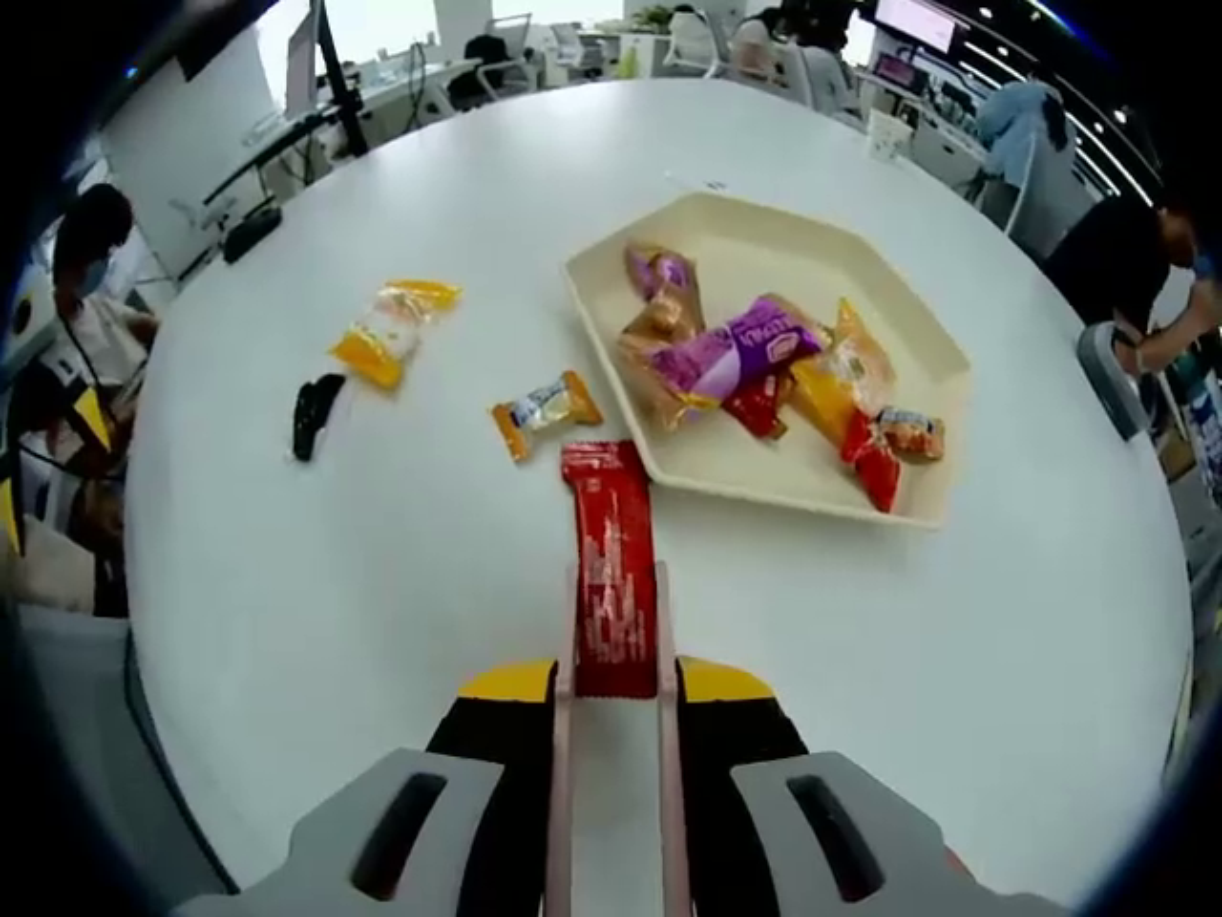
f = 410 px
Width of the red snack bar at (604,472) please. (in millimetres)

Roughly 24 mm.

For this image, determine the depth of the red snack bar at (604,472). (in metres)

Roughly 0.150 m.

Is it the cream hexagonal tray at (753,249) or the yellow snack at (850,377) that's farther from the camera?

The cream hexagonal tray.

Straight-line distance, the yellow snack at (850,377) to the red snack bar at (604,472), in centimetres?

Roughly 11.3 cm.

